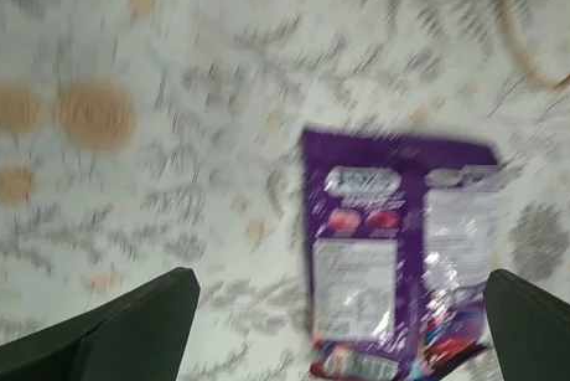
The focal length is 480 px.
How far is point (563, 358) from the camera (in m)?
0.099
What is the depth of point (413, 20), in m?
0.307
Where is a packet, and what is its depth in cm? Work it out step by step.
Position in the image: (402, 206)
Edge pixels: (307, 257), (489, 267)
Apparent span = √((489 - 307)² + (267 - 257)²) = 182 px
Actual span ≈ 12.0 cm
Distance from the camera = focal length × actual span / apparent span = 480 × 12.0 / 182 = 31.6 cm
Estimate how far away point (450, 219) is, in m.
0.307
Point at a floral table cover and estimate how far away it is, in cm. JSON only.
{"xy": [145, 60], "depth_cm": 26.0}
